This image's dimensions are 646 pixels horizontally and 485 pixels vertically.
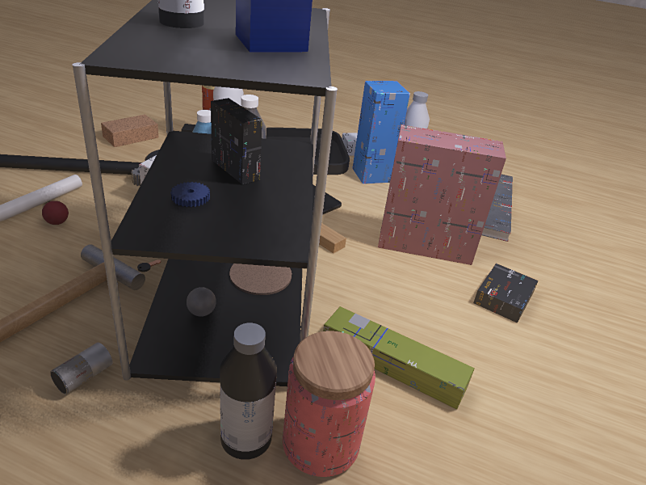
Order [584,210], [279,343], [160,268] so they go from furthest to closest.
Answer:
[584,210], [160,268], [279,343]

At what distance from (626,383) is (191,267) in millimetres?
641

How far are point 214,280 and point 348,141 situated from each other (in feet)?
1.738

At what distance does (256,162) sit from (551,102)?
4.293ft

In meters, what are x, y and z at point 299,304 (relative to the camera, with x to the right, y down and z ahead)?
(-0.034, 0.090, 0.802)

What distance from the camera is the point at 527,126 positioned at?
4.908 feet

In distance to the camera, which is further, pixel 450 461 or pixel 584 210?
pixel 584 210

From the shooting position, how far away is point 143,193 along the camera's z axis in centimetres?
65.3

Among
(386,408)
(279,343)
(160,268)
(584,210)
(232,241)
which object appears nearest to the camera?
(232,241)

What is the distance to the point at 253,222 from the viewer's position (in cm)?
62.6

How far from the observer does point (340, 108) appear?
146.5 centimetres

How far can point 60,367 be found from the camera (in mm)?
635

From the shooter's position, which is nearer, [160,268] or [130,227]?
[130,227]

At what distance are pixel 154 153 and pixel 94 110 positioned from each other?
1.095 feet

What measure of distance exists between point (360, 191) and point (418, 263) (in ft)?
0.799

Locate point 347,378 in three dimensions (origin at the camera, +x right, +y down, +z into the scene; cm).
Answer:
(2.3, 13.0, 52.4)

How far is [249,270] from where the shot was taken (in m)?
0.848

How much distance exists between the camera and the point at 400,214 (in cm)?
90.8

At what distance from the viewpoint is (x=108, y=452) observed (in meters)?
0.589

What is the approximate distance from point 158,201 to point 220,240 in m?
0.106

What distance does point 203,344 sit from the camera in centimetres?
71.8

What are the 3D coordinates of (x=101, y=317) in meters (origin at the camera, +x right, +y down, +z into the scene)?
(-0.303, 0.102, 0.751)
